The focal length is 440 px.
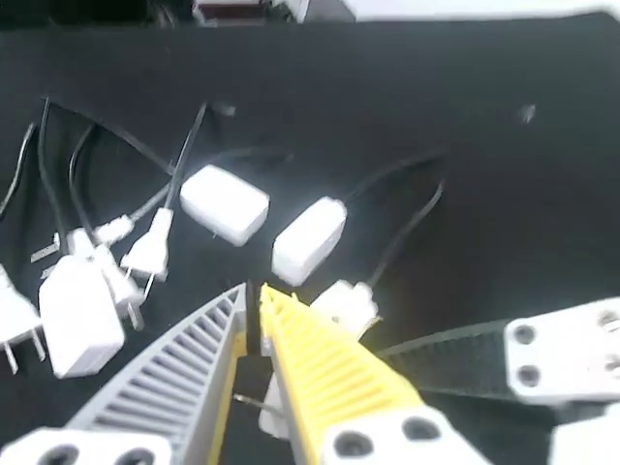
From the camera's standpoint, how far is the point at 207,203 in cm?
26.2

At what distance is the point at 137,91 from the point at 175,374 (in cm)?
29.2

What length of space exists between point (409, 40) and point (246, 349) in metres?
0.405

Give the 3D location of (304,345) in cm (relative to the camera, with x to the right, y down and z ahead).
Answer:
(0.1, 2.6, 9.7)

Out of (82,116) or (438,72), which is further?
(438,72)

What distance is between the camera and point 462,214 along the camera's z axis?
0.313 metres

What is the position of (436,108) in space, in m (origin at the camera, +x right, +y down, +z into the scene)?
(0.117, -0.101, 0.378)

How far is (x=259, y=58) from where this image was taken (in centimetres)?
38.0

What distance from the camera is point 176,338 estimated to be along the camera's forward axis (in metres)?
0.099

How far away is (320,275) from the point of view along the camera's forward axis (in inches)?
10.38

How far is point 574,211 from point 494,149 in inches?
2.97

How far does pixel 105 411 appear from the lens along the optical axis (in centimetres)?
7.8

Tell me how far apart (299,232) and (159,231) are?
7.9 centimetres

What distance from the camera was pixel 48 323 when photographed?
204 millimetres

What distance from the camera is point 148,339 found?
225 millimetres

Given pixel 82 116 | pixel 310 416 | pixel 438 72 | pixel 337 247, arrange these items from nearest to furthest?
pixel 310 416
pixel 337 247
pixel 82 116
pixel 438 72

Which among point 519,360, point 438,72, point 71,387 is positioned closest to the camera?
point 519,360

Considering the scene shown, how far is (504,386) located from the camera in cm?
11.0

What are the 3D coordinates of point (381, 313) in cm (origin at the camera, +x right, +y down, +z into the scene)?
(4.7, 5.0, 25.6)

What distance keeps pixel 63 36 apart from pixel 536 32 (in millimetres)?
474

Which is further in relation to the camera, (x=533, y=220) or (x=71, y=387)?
(x=533, y=220)

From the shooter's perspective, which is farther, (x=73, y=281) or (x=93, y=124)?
(x=93, y=124)

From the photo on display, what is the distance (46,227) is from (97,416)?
210mm
